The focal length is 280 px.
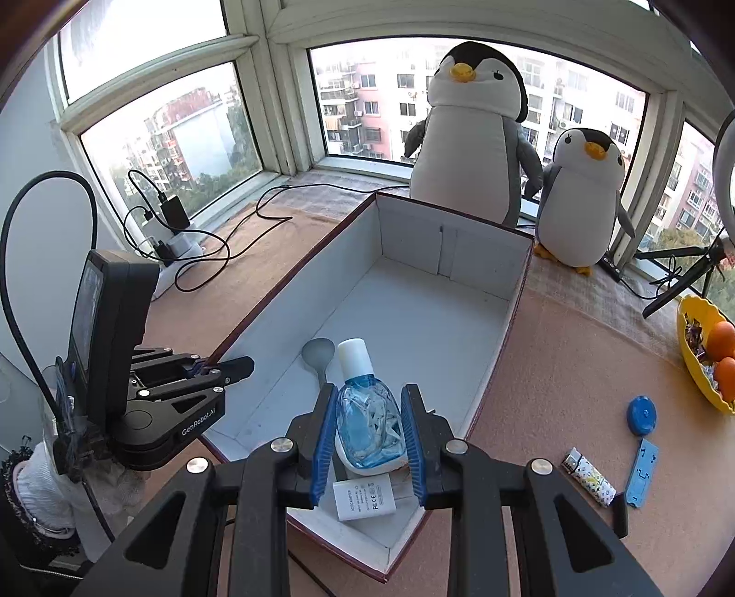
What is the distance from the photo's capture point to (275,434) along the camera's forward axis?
0.25 m

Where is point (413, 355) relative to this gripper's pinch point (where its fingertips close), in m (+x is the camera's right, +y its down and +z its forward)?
(0.046, 0.002, 0.163)

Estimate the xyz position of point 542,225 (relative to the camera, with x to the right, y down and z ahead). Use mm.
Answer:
(257, -137, 345)

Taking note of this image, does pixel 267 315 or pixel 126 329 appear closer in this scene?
pixel 126 329

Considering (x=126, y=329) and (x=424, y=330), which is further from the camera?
(x=424, y=330)

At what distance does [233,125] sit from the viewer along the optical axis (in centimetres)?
46.8

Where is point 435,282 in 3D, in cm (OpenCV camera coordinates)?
(8.5, -4.6, 35.2)

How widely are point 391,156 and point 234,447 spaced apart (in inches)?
23.36

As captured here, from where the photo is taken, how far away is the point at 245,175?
566 mm

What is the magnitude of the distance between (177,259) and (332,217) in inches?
11.27

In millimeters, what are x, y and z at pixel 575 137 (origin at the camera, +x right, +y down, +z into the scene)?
(262, -229, 230)

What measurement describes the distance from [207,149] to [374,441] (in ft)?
2.09

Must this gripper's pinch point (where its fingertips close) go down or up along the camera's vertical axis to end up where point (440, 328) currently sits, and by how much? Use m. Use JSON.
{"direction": "up", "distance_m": 0.026}

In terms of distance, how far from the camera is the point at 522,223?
1.372 ft

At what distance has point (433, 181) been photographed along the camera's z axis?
370mm

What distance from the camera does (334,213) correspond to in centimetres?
47.5

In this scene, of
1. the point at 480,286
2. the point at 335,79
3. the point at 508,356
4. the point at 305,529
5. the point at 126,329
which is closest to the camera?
the point at 126,329

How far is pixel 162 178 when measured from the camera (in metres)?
0.40

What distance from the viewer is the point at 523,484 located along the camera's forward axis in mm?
62

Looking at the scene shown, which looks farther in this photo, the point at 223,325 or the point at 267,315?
the point at 223,325

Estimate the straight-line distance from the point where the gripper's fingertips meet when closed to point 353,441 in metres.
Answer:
0.02

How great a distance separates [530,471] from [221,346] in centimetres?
21.2

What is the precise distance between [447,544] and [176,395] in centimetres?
23.8

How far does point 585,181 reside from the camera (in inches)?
9.97

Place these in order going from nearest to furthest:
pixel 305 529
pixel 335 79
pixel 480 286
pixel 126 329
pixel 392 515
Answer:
pixel 126 329, pixel 305 529, pixel 392 515, pixel 480 286, pixel 335 79

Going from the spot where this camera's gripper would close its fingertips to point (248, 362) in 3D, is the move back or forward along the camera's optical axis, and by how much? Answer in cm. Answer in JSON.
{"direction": "forward", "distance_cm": 9.5}

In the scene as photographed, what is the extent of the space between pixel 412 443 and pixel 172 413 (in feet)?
0.41
